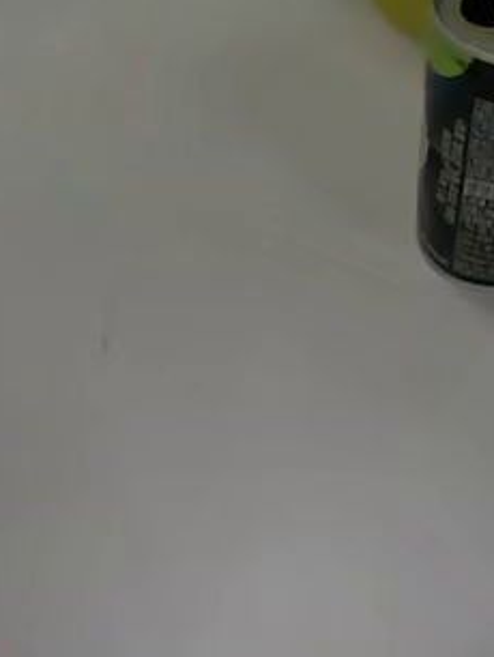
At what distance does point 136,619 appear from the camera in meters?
0.234

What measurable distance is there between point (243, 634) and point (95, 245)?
0.147 meters

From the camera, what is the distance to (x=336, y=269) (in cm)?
29.8

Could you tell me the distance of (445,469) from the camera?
25.6 cm

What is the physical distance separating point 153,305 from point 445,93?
0.123m

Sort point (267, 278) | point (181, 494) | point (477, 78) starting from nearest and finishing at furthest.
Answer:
point (477, 78) < point (181, 494) < point (267, 278)

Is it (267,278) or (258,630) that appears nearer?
(258,630)

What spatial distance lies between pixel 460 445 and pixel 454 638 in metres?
0.055

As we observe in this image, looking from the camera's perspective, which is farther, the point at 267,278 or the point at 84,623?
the point at 267,278

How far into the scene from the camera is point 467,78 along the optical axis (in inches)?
8.54

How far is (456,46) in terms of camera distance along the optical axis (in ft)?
0.701

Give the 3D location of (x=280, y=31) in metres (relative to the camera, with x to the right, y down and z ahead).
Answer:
(0.015, -0.134, 0.370)

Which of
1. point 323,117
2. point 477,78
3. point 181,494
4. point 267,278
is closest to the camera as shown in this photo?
point 477,78

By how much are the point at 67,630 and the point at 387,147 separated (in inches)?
8.12

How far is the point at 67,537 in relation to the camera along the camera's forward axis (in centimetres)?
24.7

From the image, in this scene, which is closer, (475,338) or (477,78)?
(477,78)

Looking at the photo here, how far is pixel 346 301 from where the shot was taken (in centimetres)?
29.1

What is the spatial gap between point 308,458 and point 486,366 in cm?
6.5

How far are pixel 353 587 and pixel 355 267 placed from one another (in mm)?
110

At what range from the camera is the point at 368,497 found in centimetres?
25.2

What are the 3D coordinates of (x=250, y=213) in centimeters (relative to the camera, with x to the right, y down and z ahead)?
(0.1, -4.4, 31.6)

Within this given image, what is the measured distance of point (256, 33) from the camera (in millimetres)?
371

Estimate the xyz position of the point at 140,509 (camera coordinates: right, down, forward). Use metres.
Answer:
(-0.031, 0.052, 0.252)
